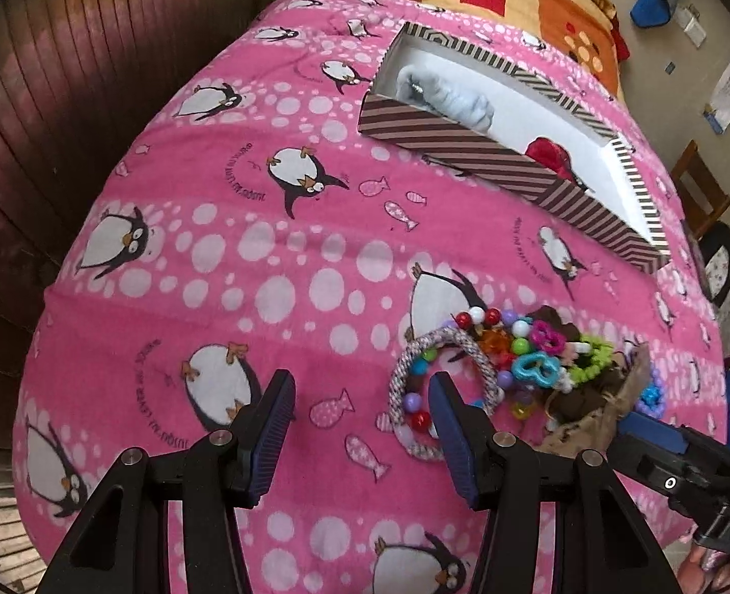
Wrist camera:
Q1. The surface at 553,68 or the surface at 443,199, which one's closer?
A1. surface at 443,199

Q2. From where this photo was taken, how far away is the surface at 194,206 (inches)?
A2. 6

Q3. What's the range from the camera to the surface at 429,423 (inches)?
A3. 5

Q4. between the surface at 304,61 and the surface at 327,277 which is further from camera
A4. surface at 304,61

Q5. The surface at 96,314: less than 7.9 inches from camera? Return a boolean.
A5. true

